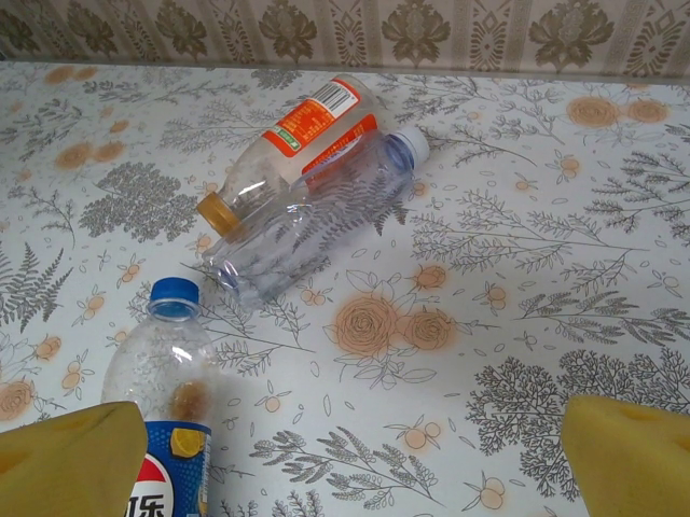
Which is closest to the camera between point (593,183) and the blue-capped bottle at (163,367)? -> the blue-capped bottle at (163,367)
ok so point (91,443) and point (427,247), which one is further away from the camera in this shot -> point (427,247)
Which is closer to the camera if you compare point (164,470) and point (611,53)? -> point (164,470)
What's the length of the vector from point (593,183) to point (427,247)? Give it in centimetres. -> 13.6 centimetres
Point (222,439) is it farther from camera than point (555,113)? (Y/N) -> N
